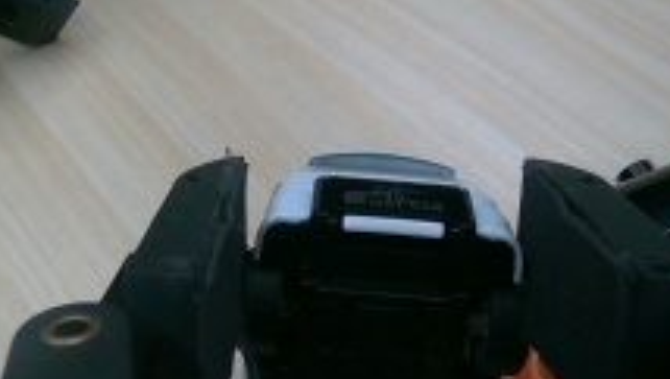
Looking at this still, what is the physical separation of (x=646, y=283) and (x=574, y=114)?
150 mm

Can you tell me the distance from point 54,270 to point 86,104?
60mm

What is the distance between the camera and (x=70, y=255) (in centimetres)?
19.8

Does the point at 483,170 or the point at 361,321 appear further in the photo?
the point at 483,170

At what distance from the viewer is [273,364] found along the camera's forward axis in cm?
9.8

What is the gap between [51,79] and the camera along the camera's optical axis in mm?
231

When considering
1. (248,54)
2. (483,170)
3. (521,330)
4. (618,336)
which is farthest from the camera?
(248,54)

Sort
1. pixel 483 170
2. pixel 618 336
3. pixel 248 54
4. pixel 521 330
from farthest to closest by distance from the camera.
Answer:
pixel 248 54, pixel 483 170, pixel 521 330, pixel 618 336

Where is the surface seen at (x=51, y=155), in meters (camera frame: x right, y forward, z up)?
(-0.091, 0.216, 0.011)

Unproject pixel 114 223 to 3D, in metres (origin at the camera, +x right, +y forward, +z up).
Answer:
(-0.066, 0.202, -0.010)

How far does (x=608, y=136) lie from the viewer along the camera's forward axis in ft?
0.670

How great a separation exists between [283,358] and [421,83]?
0.456 feet

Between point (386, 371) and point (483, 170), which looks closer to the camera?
point (386, 371)

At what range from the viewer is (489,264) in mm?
93

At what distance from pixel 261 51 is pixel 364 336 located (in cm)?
15.4

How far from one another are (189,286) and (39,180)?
0.534ft

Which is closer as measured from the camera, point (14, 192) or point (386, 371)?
point (386, 371)

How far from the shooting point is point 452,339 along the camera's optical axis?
0.314 ft

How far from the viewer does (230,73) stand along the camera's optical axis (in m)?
0.227

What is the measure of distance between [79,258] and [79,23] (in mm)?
95

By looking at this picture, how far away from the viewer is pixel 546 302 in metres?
0.088

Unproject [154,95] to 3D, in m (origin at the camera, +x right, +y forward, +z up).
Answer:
(-0.060, 0.225, 0.031)

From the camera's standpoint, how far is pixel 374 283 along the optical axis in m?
0.094
